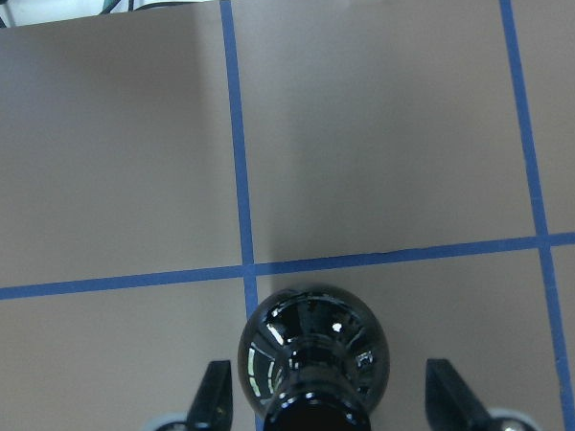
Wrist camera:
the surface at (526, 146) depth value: 37 centimeters.
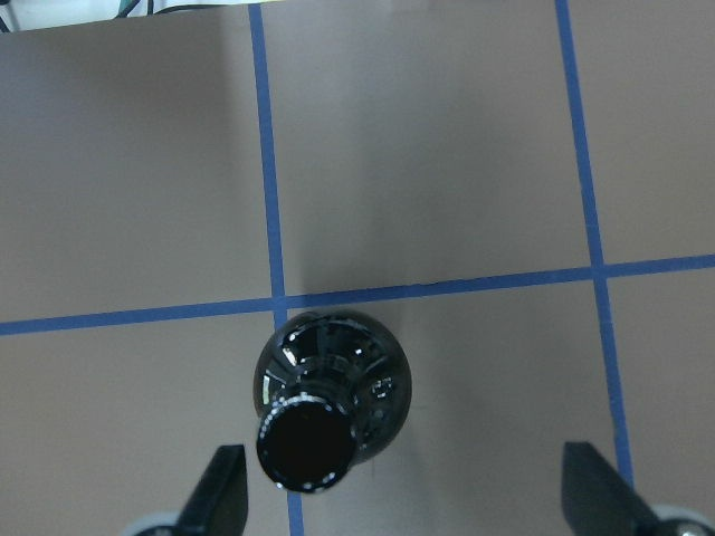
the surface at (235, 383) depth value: 39 centimeters.
